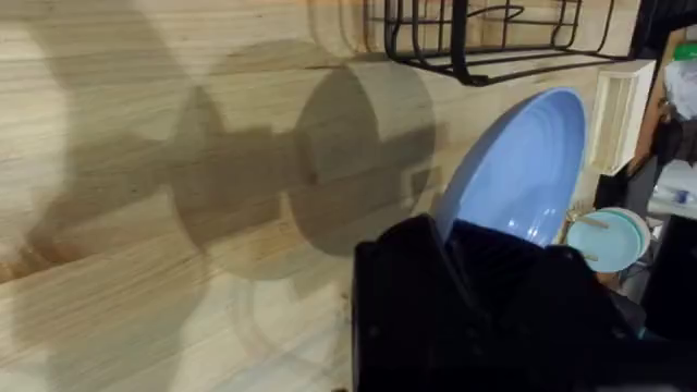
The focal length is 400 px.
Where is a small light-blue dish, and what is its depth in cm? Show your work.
Pixel: (611, 244)
Edge pixels: (590, 255), (629, 220)
Size in the image = √((629 − 590)² + (255 − 220)²) = 52 px
True size ≈ 9.1 cm
Depth = focal length × true size ÷ size in the image = 400 × 9.1 ÷ 52 = 70.0 cm
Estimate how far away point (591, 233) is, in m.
0.752
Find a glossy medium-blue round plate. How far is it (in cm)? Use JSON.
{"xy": [509, 192], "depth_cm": 24.7}
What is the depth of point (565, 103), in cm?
22.4
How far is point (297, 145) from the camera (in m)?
0.302
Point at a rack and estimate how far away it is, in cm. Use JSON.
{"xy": [459, 50], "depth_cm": 24.7}
